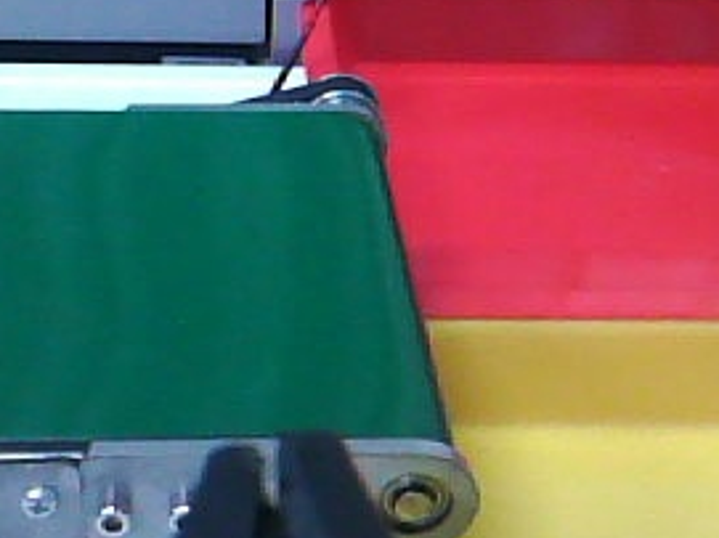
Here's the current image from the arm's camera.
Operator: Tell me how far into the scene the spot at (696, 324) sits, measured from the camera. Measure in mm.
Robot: Looks like 381 mm.
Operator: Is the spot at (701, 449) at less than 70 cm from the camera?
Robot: Yep.
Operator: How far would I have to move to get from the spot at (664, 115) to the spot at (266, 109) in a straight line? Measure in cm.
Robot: Estimated: 22.8 cm.
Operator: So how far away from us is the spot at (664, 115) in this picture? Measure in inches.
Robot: Roughly 22.0 in from the viewpoint.
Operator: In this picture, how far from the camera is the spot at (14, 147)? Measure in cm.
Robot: The spot at (14, 147) sits about 36.7 cm away.
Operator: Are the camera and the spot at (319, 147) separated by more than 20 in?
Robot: Nope.
